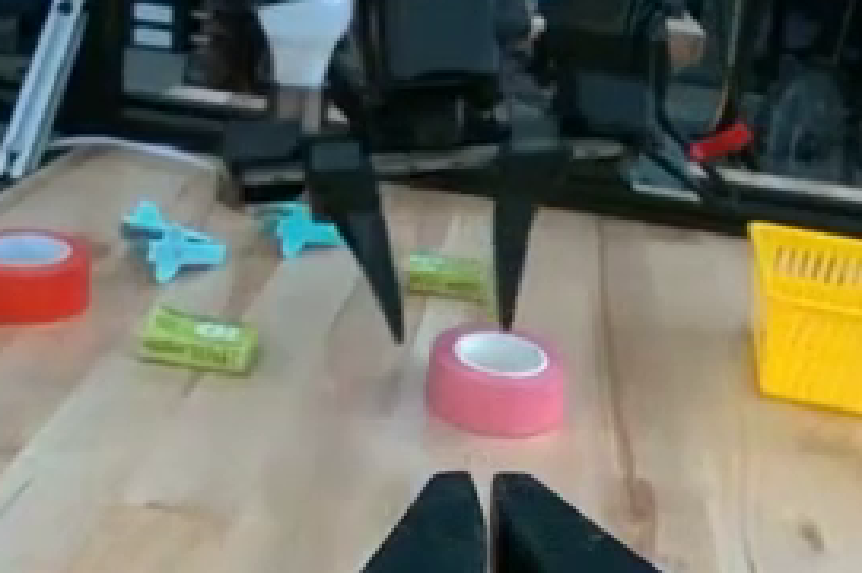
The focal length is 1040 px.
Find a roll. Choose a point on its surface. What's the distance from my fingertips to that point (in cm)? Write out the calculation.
Where the fingertips would meet: at (503, 529), depth: about 10.9 cm
Roll: at (497, 377), depth: about 43.9 cm
Forward = object depth - fingertip depth = 43.9 - 10.9 = 33.0 cm
Right of the fingertips: about 2.9 cm
Down from the fingertips: about -0.8 cm
Total distance = sqrt(forward^2 + right^2 + down^2) = sqrt(33.0^2 + 2.9^2 + (-0.8)^2) = 33.1 cm
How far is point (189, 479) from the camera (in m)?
0.388
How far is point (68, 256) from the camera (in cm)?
49.9
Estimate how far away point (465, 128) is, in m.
0.436
